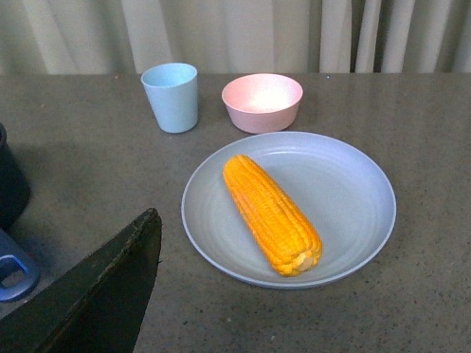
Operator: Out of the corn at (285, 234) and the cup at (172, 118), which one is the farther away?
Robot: cup
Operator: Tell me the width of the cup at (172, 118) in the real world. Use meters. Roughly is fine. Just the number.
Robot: 0.07
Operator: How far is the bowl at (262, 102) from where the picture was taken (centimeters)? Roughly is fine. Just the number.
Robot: 61
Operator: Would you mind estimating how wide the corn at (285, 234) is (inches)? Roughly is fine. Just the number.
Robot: 2
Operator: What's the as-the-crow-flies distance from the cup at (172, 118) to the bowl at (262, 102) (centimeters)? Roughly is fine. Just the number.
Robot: 15
